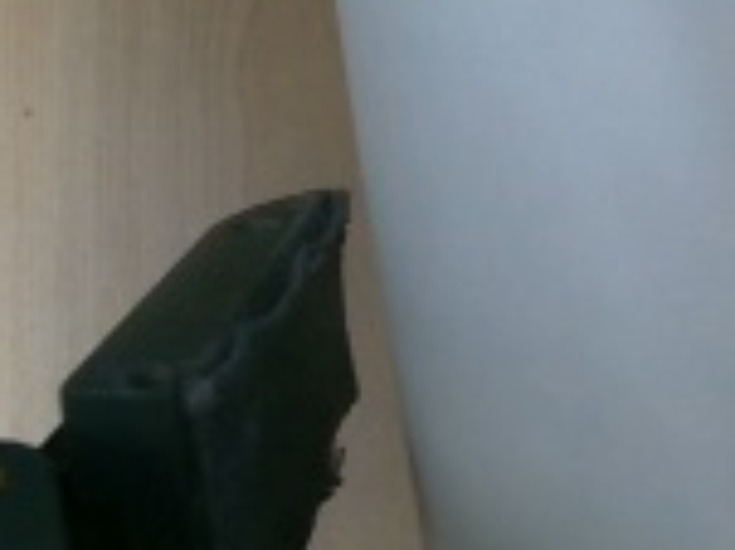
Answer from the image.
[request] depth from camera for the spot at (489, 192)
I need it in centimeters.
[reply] About 5.9 centimeters.
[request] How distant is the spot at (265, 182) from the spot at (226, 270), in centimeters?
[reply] About 9.9 centimeters.
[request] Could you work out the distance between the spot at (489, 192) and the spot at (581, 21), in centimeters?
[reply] About 1.1 centimeters.
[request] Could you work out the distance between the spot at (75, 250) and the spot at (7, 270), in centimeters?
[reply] About 1.1 centimeters.
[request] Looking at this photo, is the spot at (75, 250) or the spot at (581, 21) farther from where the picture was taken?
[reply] The spot at (75, 250).
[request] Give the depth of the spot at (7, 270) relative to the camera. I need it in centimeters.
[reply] About 19.1 centimeters.
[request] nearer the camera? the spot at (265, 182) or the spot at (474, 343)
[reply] The spot at (474, 343).
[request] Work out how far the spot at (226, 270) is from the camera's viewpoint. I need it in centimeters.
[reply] About 8.7 centimeters.
